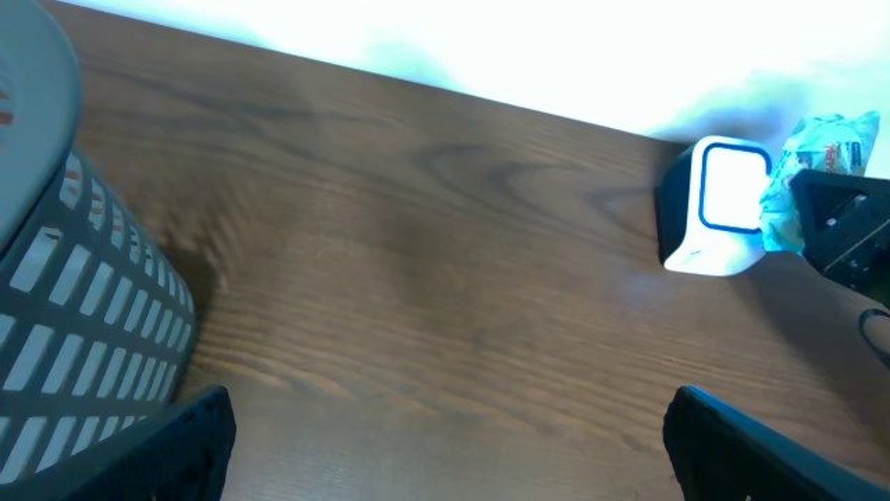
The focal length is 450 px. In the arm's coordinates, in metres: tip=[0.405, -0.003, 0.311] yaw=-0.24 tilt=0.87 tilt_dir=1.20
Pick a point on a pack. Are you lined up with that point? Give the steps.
Pack: at (823, 146)
Going straight down, the gripper lands at: (388, 434)
Offset right in the image ≈ 0.307 m
Offset up in the image ≈ 0.199 m
Image right, in the arm's axes = (cos(yaw), sin(yaw)) = (cos(-0.24), sin(-0.24)) = (0.971, -0.238)
Image up, in the arm's axes = (-sin(yaw), cos(yaw)) = (0.238, 0.971)
Move = offset right × image right + offset up × image up = 0.307 × (0.971, -0.238) + 0.199 × (0.238, 0.971) = (0.345, 0.120) m
New position = tip + move = (0.405, -0.003) + (0.345, 0.120) = (0.750, 0.117) m
Length of the move = √(0.345² + 0.120²) = 0.365 m
Lined up (within 0.02 m)? 0.365 ≥ 0.02, so no
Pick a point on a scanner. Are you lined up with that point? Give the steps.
Scanner: at (716, 209)
Going straight down, the gripper lands at: (388, 434)
Offset right in the image ≈ 0.298 m
Offset up in the image ≈ 0.200 m
Image right, in the arm's axes = (cos(yaw), sin(yaw)) = (cos(-0.24), sin(-0.24)) = (0.971, -0.238)
Image up, in the arm's axes = (-sin(yaw), cos(yaw)) = (0.238, 0.971)
Move = offset right × image right + offset up × image up = 0.298 × (0.971, -0.238) + 0.200 × (0.238, 0.971) = (0.337, 0.123) m
New position = tip + move = (0.405, -0.003) + (0.337, 0.123) = (0.742, 0.120) m
Length of the move = √(0.337² + 0.123²) = 0.359 m
Lined up (within 0.02 m)? 0.359 ≥ 0.02, so no
